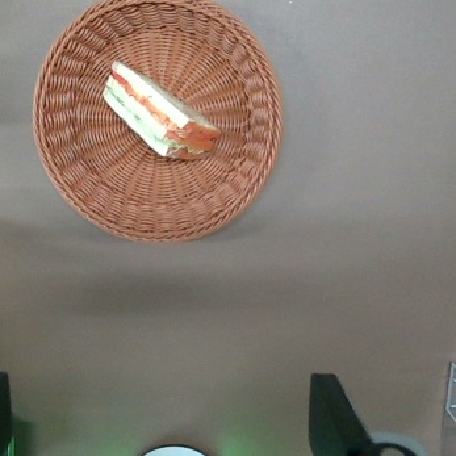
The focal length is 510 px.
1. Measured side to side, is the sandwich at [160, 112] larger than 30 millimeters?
yes
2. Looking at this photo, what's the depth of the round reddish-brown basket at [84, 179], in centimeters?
64.4 centimeters
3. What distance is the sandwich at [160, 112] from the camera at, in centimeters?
53.8 centimeters
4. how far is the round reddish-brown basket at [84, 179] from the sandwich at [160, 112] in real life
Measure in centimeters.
16.2 centimeters
